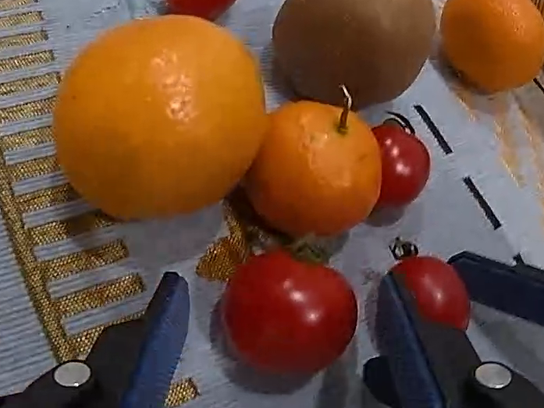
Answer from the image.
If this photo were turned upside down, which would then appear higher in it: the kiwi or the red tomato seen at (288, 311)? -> the red tomato
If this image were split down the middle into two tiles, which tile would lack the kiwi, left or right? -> left
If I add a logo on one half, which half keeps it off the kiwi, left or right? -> left
